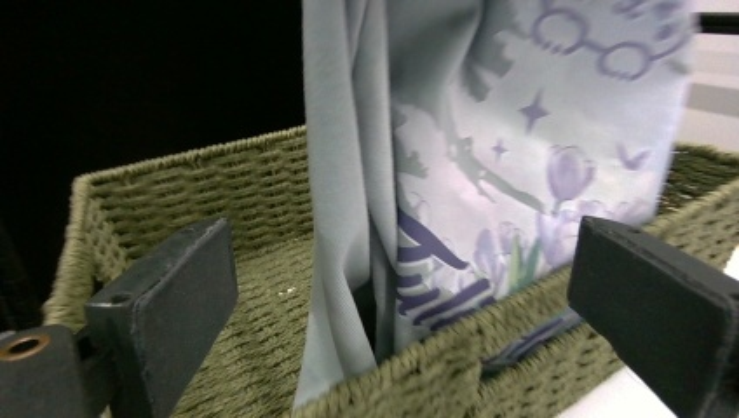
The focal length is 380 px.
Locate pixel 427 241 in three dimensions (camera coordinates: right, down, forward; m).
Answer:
(0.021, 0.012, 0.134)

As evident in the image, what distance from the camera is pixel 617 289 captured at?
81 millimetres

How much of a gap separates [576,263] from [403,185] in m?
0.06

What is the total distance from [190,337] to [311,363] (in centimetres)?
6.8

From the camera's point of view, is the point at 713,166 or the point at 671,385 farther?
the point at 713,166

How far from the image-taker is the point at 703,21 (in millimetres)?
889

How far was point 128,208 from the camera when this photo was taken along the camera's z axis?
29.5cm

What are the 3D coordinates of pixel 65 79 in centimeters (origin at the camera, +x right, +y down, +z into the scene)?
(-36.0, -15.4, 44.6)

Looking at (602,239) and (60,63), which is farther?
(60,63)

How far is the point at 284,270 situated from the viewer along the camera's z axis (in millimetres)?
342

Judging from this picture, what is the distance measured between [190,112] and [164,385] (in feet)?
1.74

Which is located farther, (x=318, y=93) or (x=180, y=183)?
(x=180, y=183)

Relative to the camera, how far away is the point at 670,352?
0.07m

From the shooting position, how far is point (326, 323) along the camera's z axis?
0.13 metres

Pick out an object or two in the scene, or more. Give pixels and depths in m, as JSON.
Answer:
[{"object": "hanging cloth", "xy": [419, 175], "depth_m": 0.131}, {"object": "basket", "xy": [262, 347], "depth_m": 0.271}]

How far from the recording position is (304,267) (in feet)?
1.13

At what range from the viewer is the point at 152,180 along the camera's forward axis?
0.966 ft
